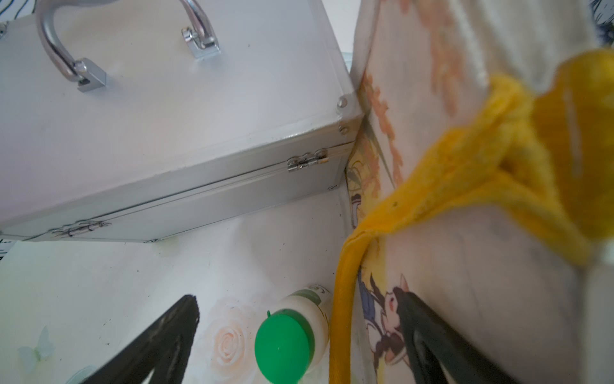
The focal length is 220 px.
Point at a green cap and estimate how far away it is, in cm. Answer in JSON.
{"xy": [284, 346], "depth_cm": 14.9}
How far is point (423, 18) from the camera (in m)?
0.067
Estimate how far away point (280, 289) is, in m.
0.253
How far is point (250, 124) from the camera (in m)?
0.135
